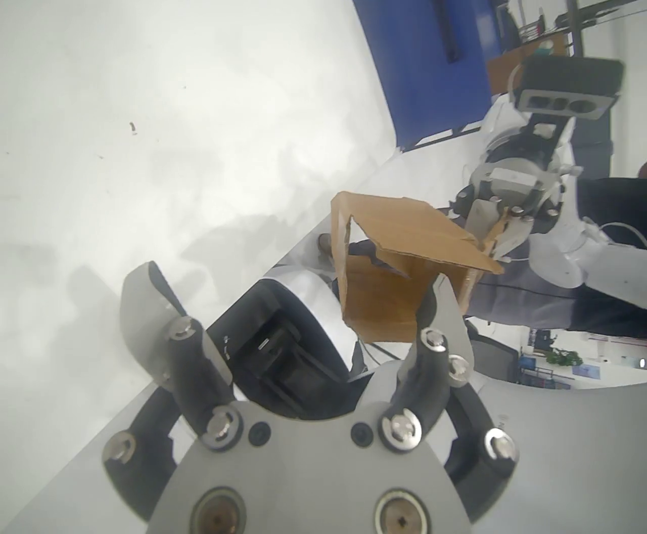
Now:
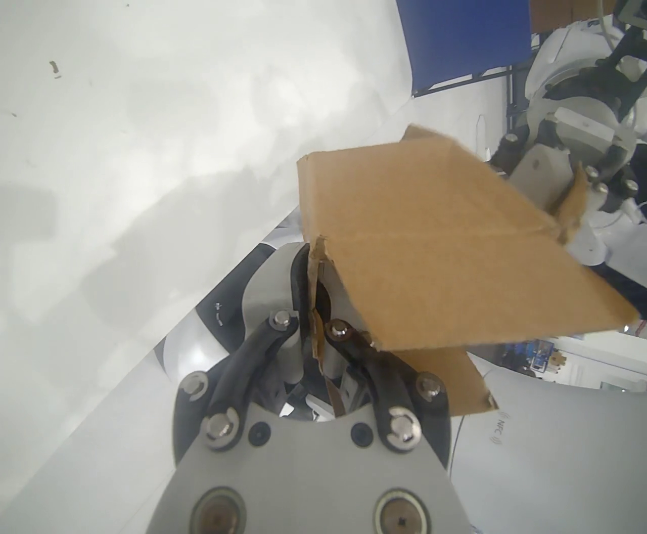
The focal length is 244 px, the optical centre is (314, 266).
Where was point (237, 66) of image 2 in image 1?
[267, 142]
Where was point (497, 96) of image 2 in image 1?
[478, 147]
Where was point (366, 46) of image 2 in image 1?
[359, 121]
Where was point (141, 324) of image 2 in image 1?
hidden
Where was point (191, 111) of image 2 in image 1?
[235, 173]
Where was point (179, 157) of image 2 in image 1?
[226, 206]
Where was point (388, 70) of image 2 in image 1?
[378, 137]
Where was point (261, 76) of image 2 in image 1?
[283, 148]
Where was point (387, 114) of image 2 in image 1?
[379, 170]
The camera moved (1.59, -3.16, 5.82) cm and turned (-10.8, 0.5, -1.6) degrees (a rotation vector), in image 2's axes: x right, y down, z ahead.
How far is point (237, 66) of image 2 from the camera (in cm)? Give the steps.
Same point in image 1: (267, 142)
Lens distortion: too large to triangulate
Depth ≈ 23.5 cm
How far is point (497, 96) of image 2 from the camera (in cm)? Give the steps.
Same point in image 1: (478, 147)
Lens distortion: too large to triangulate
Depth ≈ 300.7 cm
